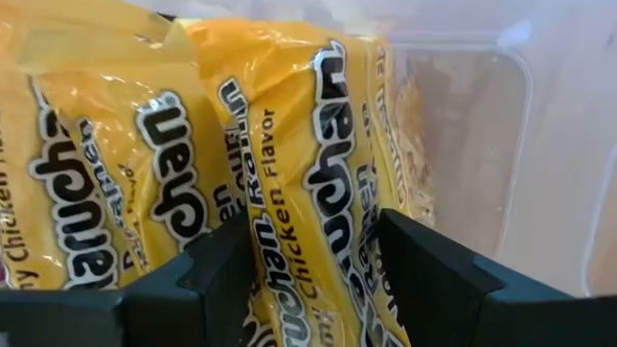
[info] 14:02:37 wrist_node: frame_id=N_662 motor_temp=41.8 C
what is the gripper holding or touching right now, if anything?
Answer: it has a yellow lucky me pancit canton packet between its fingers.
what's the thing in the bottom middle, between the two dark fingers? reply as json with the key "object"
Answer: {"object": "yellow chicken flavor seasoning packet"}
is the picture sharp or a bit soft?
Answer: a bit soft and blurry
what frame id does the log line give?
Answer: N_662
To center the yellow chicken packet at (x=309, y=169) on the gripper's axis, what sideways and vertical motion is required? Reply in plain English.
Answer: In the plane normal to the approach direction, the tool must move to align with the yellow chicken packet at (x=309, y=169) by 0.004m to the left and 0.027m up.
